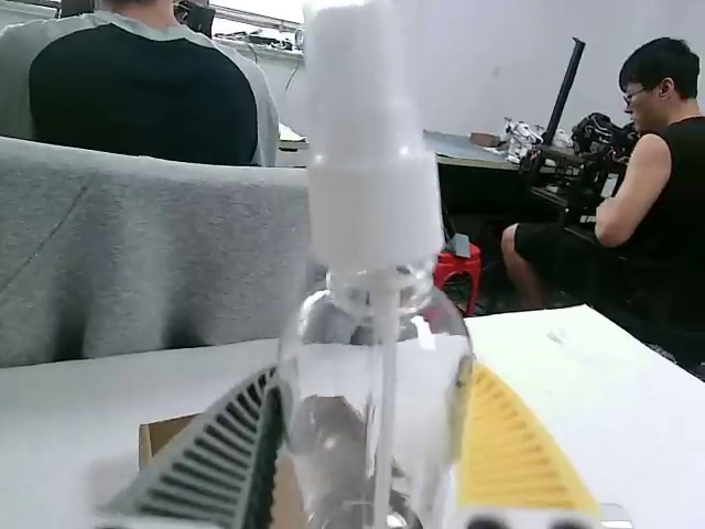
nearer of pixel (x=456, y=155) and pixel (x=454, y=110): pixel (x=456, y=155)
3D distance between pixel (x=534, y=436) and pixel (x=456, y=155) (millimetres): 2055
pixel (x=176, y=476) camera depth (millimetres): 83
pixel (x=564, y=343) depth (millimetres): 642
pixel (x=41, y=166) or pixel (x=534, y=436) in front: pixel (x=534, y=436)
